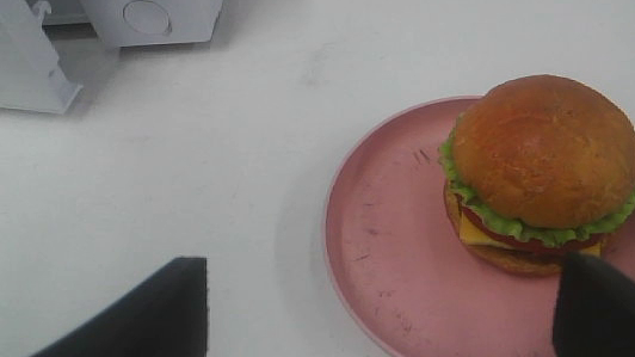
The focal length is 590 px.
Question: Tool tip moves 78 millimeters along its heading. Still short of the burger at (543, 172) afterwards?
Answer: yep

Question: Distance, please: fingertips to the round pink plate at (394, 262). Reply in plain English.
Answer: From the fingertips, the distance to the round pink plate at (394, 262) comes to 0.27 meters.

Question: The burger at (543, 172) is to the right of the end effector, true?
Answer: yep

